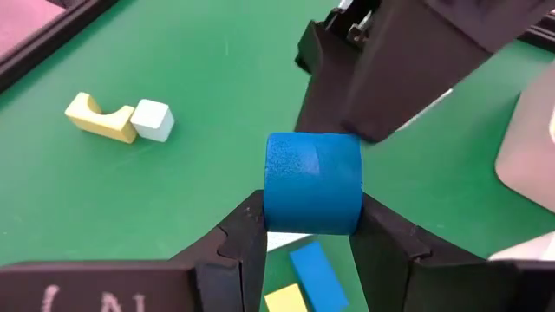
Q1. So how much further back is the spot at pixel column 178, row 180 than the blue block at column 312, row 182, then (cm)?
A1. 19.9cm

Q2. Say the depth of the spot at pixel column 487, row 143. Answer in cm.
A2. 33.9cm

Q3. Distance from the blue block at column 312, row 182 to the spot at pixel column 42, row 197 (cm)?
A3. 29.7cm

Q4. What is the direct line distance between the spot at pixel column 395, row 121 and the spot at pixel column 178, row 180 (cm)?
A4. 23.4cm

